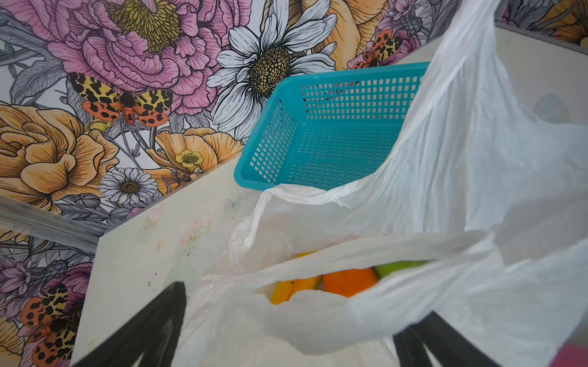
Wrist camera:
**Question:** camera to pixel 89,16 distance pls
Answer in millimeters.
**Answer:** ~312 millimeters

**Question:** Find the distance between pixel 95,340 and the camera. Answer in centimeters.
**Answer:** ~40.8 centimeters

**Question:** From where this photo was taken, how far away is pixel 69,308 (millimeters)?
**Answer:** ~482 millimeters

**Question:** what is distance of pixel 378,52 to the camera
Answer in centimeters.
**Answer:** ~51.8 centimeters

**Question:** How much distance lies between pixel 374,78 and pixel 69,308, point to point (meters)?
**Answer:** ~0.817 meters

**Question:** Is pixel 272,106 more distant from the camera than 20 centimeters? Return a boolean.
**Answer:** true

